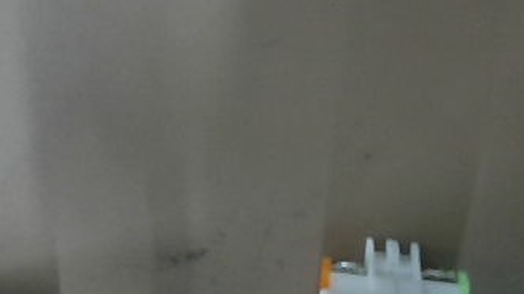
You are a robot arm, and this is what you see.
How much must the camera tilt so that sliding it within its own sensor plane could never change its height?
27 deg
